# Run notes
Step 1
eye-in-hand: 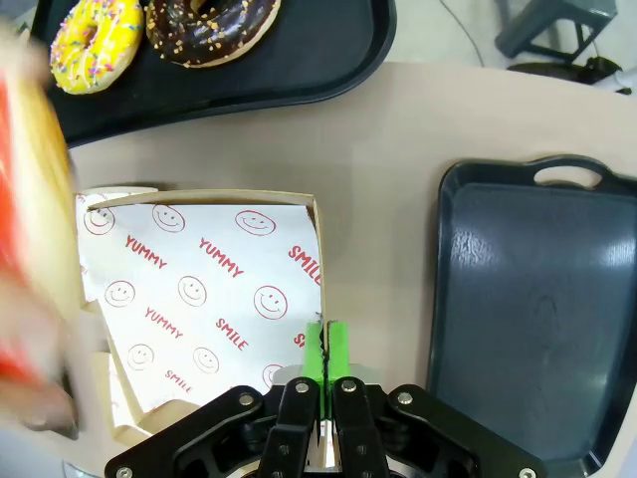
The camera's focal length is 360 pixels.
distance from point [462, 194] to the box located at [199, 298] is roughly twenty-six centimetres
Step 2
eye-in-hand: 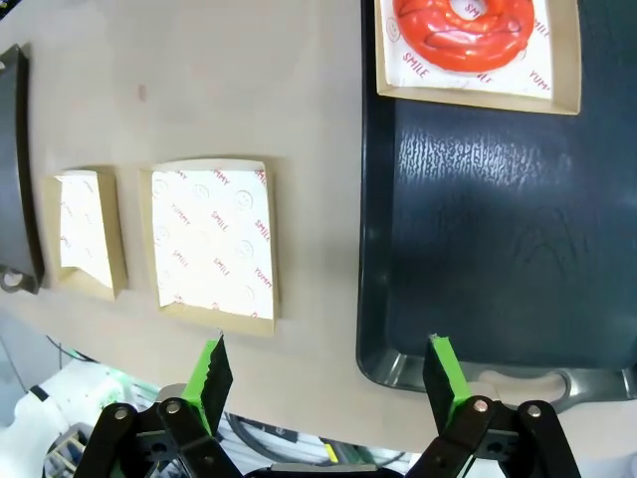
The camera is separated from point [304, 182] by twenty-eight centimetres.
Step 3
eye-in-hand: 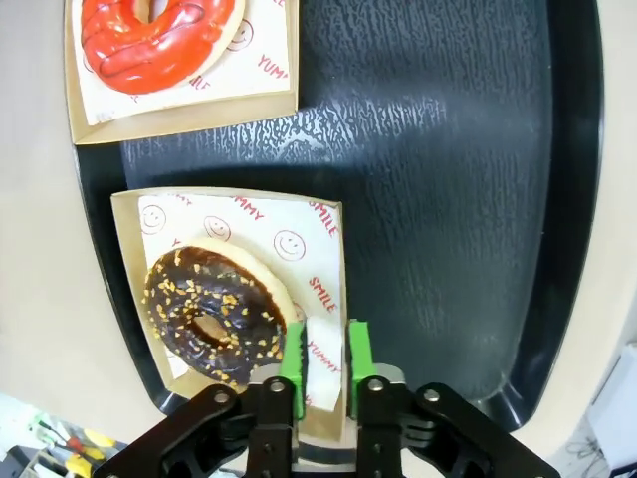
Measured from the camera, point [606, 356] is twenty-one centimetres away.
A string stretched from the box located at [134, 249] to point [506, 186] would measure twenty-one centimetres.
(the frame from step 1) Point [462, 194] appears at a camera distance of thirty-two centimetres.
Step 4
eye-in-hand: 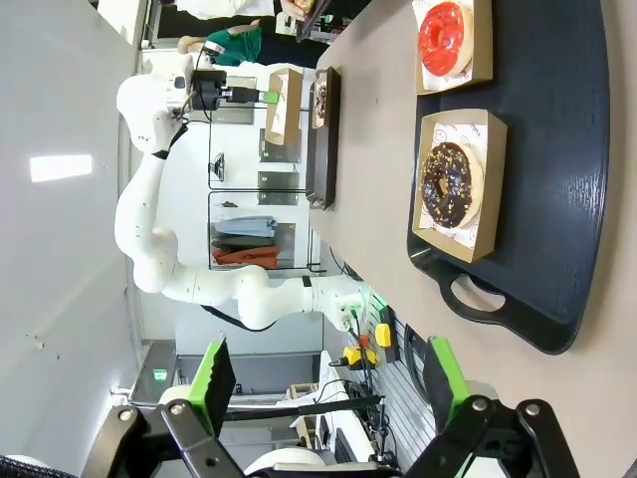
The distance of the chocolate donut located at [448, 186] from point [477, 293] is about twelve centimetres.
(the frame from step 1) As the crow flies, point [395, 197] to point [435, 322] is thirteen centimetres.
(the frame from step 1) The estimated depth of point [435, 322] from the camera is thirty-three centimetres.
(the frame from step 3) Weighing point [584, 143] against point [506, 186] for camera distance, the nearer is point [584, 143].
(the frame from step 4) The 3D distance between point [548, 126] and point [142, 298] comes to five hundred ten centimetres.
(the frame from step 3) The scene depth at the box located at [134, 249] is nineteen centimetres.
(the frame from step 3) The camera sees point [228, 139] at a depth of eighteen centimetres.
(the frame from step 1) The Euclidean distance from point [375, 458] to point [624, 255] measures forty-one centimetres.
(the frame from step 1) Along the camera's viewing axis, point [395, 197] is thirty-four centimetres out.
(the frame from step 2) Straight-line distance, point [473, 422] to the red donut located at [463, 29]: twenty-one centimetres.
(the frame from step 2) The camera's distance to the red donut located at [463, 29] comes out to eighteen centimetres.
